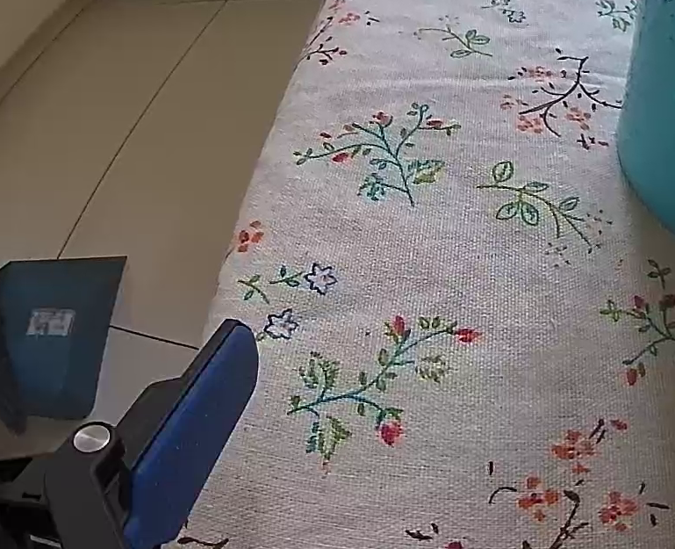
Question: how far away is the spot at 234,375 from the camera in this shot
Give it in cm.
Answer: Estimated at 11.3 cm.

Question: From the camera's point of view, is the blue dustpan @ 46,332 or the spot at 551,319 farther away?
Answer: The blue dustpan @ 46,332 is further.

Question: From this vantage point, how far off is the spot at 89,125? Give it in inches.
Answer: It's 36.4 in away.

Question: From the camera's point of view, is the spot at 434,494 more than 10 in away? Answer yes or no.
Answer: No.

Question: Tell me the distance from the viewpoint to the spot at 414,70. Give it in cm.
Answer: I'd estimate 20.3 cm.

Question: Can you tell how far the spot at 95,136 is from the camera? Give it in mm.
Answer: Roughly 903 mm.

